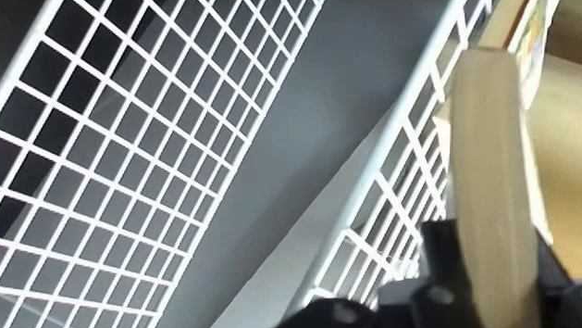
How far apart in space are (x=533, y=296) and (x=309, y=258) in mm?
646

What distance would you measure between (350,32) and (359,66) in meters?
0.096

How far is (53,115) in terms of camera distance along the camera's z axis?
0.646 m

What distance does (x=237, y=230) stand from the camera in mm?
815

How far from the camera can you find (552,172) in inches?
27.68

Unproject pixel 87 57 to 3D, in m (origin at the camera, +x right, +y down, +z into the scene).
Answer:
(-0.189, -0.098, 0.660)

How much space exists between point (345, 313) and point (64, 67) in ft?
1.891

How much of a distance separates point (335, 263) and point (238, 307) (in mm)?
419

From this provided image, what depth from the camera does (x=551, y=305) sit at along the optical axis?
123 mm

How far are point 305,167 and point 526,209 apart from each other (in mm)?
747

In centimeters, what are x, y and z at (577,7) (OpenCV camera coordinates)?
(32.5, -17.7, 75.0)

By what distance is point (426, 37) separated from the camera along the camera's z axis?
43.25 inches

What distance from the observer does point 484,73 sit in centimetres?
16.2

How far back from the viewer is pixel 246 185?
87.3 cm

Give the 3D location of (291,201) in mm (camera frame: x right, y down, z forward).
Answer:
(2, 47, 840)

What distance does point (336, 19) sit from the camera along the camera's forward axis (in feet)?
3.766

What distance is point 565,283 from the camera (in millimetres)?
127
